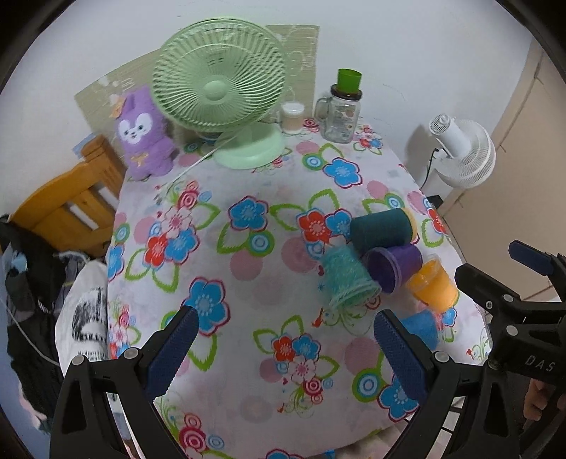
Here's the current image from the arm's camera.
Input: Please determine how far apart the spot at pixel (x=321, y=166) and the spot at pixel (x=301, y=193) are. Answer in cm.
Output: 9.1 cm
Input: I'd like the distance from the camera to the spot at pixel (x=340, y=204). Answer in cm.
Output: 40.1 cm
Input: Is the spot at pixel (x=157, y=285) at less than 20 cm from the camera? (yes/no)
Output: no
